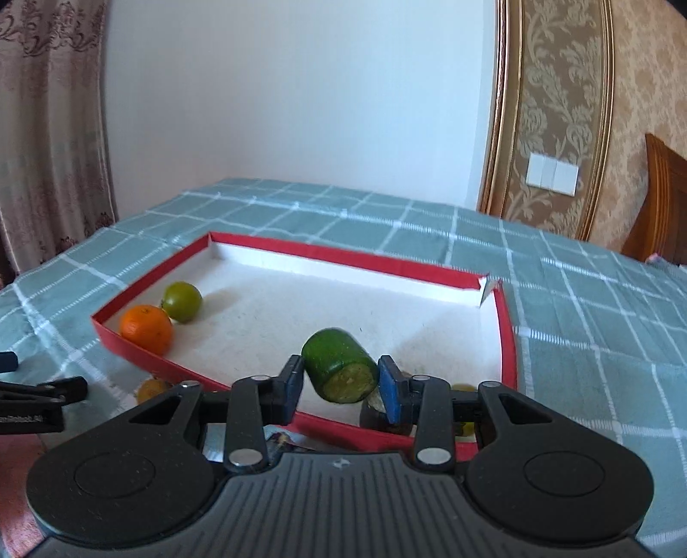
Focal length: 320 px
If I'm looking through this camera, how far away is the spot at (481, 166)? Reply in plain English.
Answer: In camera coordinates, the spot at (481, 166) has a depth of 75.8 cm.
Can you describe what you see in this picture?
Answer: Your black gripper holds a cut green vegetable near a shallow white box with a red rim, with an orange fruit and a round green fruit inside it, on a bluish-green checked cloth.
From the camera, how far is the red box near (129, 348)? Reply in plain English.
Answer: The image puts the red box near (129, 348) at a depth of 19.6 cm.
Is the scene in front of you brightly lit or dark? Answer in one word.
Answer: Bright
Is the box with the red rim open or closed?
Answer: The box is open at the top.
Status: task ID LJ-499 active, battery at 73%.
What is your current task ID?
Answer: My current task ID is LJ-499.
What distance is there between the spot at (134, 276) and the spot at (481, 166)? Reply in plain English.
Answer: As the crow flies, the spot at (134, 276) to the spot at (481, 166) is 81.6 cm.
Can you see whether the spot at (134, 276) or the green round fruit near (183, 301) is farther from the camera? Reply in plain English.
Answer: For the spot at (134, 276) versus the green round fruit near (183, 301), the deeper object is the spot at (134, 276).
